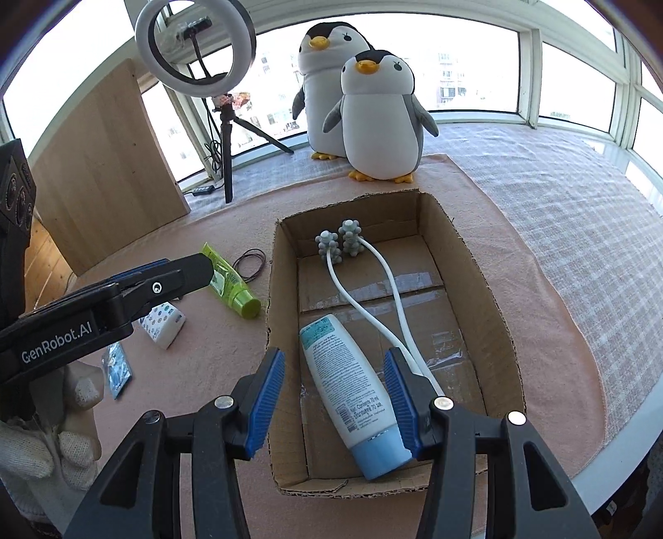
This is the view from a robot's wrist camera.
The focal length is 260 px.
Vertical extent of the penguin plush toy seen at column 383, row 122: 185 mm.
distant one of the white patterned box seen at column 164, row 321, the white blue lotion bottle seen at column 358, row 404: The white patterned box.
